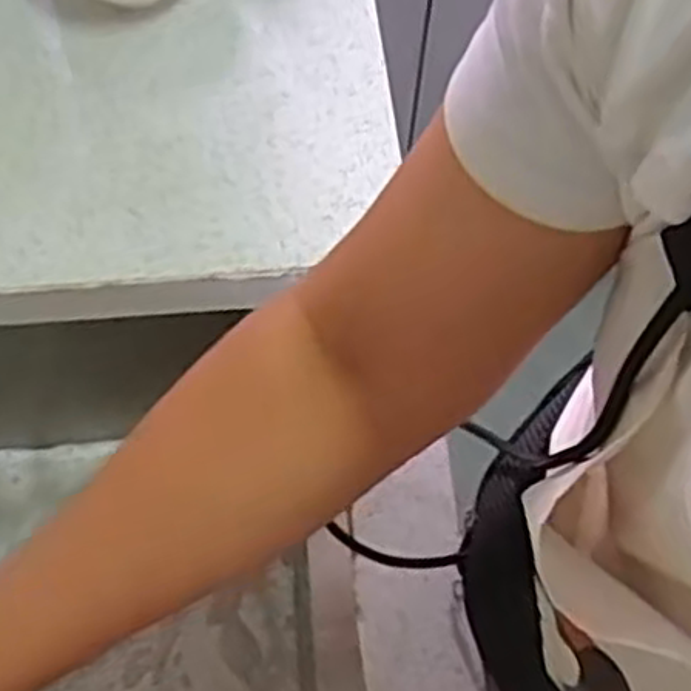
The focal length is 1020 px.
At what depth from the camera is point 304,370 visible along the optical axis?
0.378 metres

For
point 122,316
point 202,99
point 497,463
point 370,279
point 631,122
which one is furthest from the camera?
point 202,99

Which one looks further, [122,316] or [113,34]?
[113,34]

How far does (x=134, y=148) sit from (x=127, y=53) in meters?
0.097

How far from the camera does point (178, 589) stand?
1.269ft

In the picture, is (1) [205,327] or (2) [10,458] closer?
(1) [205,327]

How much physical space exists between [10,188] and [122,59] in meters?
0.142

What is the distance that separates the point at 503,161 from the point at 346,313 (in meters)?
0.100

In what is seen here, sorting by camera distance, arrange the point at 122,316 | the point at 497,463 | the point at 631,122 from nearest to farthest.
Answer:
the point at 631,122, the point at 497,463, the point at 122,316

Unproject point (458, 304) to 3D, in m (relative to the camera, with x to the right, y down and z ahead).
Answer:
(0.040, -0.015, 0.359)

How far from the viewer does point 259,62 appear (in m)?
0.764

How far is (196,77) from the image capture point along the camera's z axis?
765 millimetres

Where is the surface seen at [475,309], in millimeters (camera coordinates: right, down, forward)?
(46, -13, 359)

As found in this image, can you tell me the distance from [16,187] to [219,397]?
408mm

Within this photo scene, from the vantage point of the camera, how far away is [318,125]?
0.745 meters

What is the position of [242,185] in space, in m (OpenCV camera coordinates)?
(-0.072, -0.113, 0.713)

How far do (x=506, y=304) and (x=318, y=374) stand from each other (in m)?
0.074

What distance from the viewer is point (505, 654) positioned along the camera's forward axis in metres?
0.542

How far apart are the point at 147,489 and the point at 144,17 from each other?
1.751 feet

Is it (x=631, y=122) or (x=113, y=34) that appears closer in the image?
(x=631, y=122)

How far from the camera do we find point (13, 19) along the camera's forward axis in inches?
31.31

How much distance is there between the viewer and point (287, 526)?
0.393m

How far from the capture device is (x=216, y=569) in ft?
1.272
